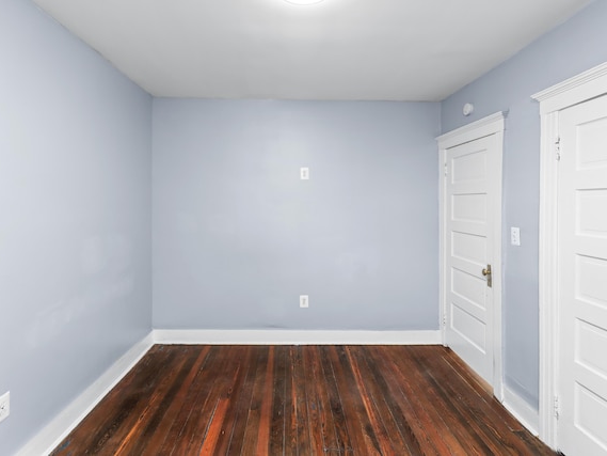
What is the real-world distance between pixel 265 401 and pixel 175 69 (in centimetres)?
258

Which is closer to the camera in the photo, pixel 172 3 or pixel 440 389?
pixel 172 3

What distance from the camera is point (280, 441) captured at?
2124 millimetres

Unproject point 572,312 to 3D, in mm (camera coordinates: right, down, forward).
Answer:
(1484, 465, 2003)

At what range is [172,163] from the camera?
3576 mm

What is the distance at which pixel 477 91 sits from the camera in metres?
2.94

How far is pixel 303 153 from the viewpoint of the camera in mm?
3617

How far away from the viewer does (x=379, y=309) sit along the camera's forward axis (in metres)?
3.69

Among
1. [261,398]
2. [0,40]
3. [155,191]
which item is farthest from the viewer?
[155,191]

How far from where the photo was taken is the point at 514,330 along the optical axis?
2480 mm

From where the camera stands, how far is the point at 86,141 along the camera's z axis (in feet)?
7.90

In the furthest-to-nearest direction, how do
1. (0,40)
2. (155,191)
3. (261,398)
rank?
(155,191) → (261,398) → (0,40)

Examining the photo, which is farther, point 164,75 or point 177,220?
point 177,220

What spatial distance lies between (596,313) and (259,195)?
2.73m

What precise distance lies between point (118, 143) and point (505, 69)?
296 cm

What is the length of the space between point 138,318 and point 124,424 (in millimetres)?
1174

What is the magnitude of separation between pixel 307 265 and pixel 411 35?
2.21 m

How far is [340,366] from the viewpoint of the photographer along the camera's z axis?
123 inches

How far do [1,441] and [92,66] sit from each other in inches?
88.6

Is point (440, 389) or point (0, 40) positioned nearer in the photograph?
point (0, 40)

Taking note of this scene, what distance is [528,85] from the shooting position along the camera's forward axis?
2.31m

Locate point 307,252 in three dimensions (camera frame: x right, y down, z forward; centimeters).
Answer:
(4, 25, 366)

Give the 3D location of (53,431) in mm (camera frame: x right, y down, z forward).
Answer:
(-1447, 1181, 2071)
